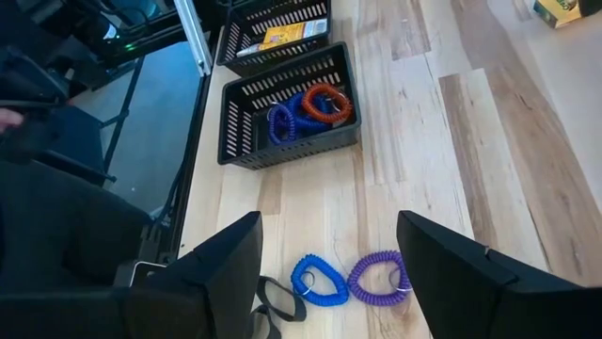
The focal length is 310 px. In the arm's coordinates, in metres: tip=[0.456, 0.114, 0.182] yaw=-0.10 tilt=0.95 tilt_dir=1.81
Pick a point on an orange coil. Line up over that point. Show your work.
Orange coil: pixel (321, 88)
Spot straight below the gripper: (410, 291)
Offset right in the picture ≈ -0.061 m
Offset up in the picture ≈ 0.219 m
Picture right, in the arm's axes = (cos(yaw), sin(yaw)) = (cos(-0.10), sin(-0.10)) = (0.995, -0.100)
Picture up, in the arm's axes = (-sin(yaw), cos(yaw)) = (0.100, 0.995)
Move = offset right * picture right + offset up * picture up = -0.061 * (0.995, -0.100) + 0.219 * (0.100, 0.995) = (-0.039, 0.224) m
New position = tip + move = (0.456, 0.114) + (-0.039, 0.224) = (0.417, 0.338) m
Distance to move = sqrt((-0.039)^2 + 0.224^2) = 0.227 m
Lined up to begin with (within 0.02 m)? 0.227 >= 0.02, so no
